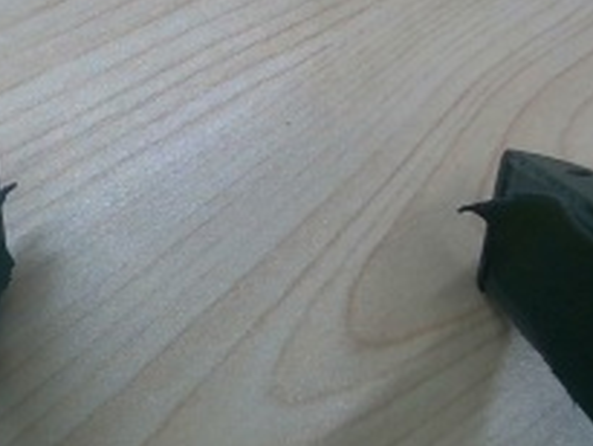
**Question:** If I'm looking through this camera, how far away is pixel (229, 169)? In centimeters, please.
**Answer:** 10.8

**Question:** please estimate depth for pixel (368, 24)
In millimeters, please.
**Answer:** 125

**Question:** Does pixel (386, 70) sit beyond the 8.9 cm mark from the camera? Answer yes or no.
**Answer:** Yes.

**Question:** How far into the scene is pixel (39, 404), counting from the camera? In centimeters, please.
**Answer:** 8.9

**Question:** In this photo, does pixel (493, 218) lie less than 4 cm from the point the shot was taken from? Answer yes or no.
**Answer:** No.

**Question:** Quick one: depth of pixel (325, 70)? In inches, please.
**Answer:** 4.7

